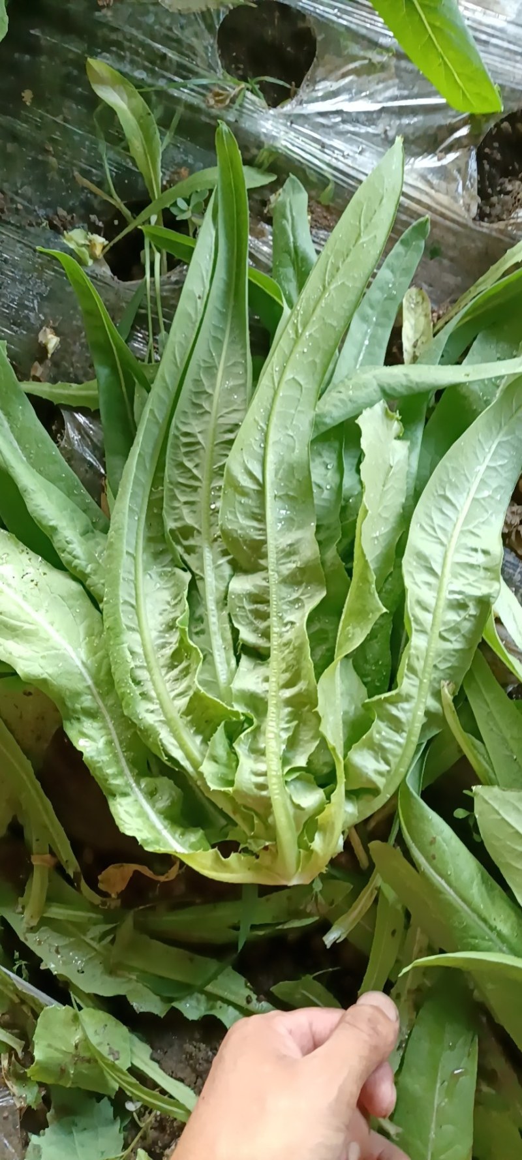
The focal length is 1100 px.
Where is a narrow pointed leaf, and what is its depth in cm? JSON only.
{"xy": [214, 423], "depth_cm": 51.5}
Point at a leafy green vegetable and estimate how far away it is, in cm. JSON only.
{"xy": [286, 535], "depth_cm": 48.5}
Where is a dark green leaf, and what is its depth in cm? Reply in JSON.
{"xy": [107, 370], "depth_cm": 55.3}
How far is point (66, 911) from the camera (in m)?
0.563
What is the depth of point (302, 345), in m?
0.489
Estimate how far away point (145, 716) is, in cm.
48.1
